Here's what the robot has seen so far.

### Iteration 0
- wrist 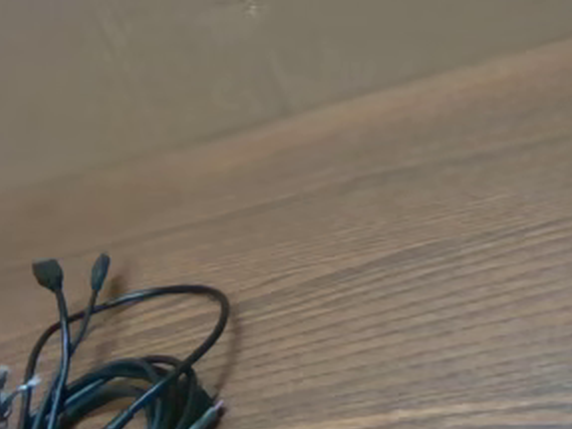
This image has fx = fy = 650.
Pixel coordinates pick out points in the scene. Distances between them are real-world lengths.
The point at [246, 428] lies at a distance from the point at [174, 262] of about 18.7 cm.
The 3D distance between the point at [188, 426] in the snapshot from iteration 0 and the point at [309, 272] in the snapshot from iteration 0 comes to 12.7 cm.

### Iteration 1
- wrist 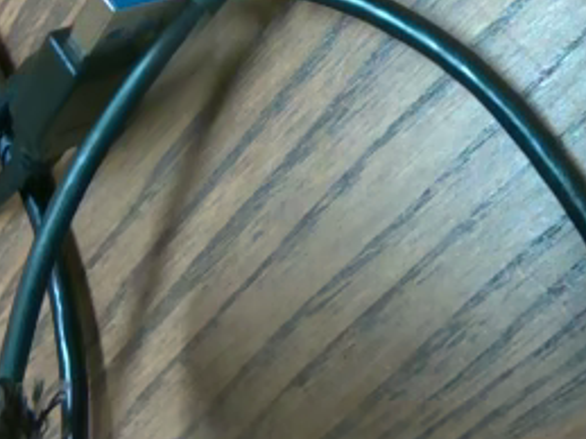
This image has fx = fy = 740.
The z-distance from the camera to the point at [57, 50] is 11.2 cm.
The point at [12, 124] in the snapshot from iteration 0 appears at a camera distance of 71.3 cm.

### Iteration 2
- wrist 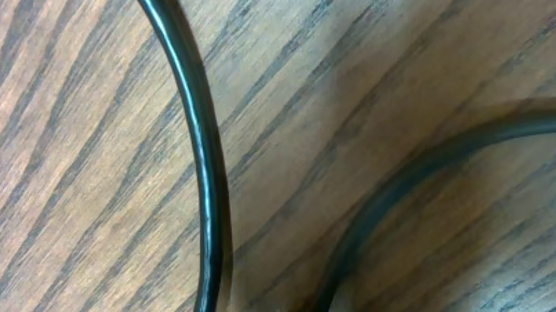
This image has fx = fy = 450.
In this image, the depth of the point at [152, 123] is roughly 9.8 cm.

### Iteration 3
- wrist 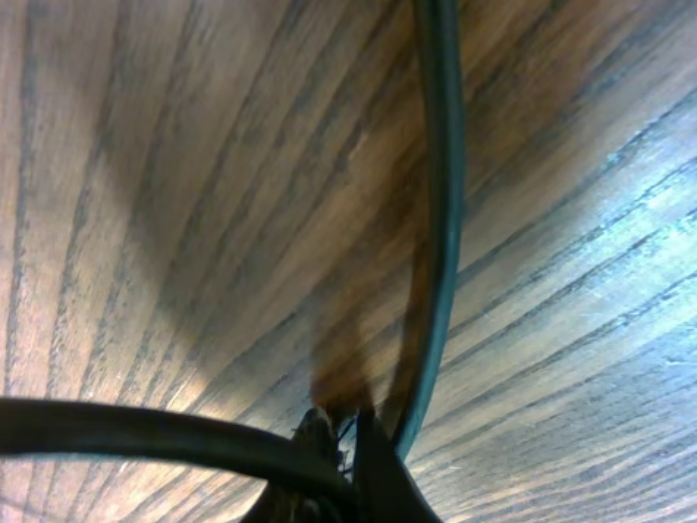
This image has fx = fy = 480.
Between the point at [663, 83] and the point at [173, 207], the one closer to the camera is the point at [663, 83].
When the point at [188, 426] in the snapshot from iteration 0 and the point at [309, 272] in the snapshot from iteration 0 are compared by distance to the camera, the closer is the point at [188, 426] in the snapshot from iteration 0.
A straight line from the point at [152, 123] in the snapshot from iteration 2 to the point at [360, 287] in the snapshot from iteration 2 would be 5.5 cm long.
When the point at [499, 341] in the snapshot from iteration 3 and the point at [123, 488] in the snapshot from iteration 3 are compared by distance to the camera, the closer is the point at [499, 341] in the snapshot from iteration 3.
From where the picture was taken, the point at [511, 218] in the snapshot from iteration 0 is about 38.6 cm away.
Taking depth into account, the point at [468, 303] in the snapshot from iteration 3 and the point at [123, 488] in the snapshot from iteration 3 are 12.3 cm apart.
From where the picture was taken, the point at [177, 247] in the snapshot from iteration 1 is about 13.5 cm away.
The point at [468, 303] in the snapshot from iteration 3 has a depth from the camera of 7.2 cm.
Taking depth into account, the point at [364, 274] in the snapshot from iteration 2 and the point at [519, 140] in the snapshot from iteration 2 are 4.0 cm apart.
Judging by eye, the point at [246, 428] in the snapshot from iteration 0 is 33.5 cm from the camera.
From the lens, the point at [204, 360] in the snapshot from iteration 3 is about 9.3 cm away.
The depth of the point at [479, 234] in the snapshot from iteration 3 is 6.5 cm.
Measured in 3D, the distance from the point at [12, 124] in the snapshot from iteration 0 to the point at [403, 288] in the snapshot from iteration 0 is 51.6 cm.
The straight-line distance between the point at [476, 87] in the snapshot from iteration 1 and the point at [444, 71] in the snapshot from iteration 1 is 0.6 cm.
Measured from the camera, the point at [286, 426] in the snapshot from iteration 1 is 12.6 cm away.
